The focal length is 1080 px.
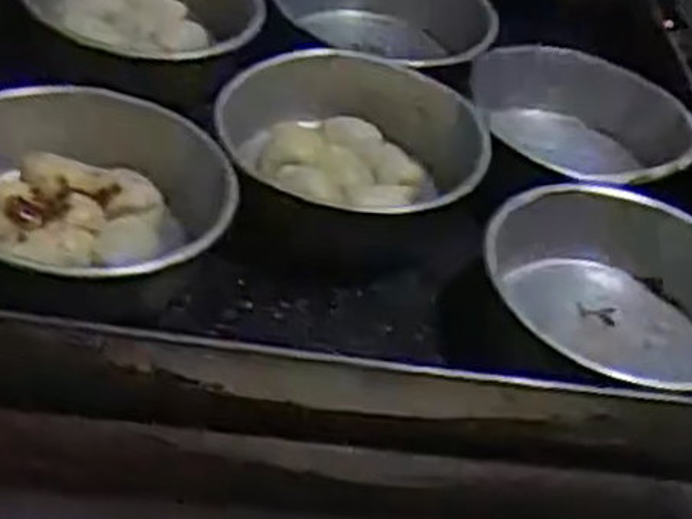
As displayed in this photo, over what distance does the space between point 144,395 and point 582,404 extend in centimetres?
20.0

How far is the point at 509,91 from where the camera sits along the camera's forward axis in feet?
2.710

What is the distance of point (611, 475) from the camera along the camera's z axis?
1.720ft

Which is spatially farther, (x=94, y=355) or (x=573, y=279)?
(x=573, y=279)

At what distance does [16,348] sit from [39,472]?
0.222ft

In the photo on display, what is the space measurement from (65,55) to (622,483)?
43.2cm

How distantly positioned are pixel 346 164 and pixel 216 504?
225 millimetres

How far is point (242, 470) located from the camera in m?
0.522

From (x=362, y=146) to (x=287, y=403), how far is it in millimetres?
223

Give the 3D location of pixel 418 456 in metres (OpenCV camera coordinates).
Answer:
(0.035, 0.094, 0.516)

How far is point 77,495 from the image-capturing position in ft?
1.715

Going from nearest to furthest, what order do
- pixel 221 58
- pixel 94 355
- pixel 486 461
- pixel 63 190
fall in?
1. pixel 94 355
2. pixel 486 461
3. pixel 63 190
4. pixel 221 58

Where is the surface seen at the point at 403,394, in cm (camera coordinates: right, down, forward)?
(2.6, 6.1, 49.0)

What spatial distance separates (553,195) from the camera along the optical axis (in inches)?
24.54

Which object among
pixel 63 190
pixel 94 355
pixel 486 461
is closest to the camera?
pixel 94 355

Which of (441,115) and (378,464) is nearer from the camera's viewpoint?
(378,464)

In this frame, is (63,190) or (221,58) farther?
(221,58)

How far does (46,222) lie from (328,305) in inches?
6.14

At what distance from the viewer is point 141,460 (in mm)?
513

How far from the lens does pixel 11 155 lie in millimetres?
603

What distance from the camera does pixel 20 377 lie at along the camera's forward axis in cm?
49.1

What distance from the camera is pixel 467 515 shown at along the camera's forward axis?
0.538 metres

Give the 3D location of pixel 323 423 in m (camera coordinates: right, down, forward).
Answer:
(-0.010, 0.076, 0.503)
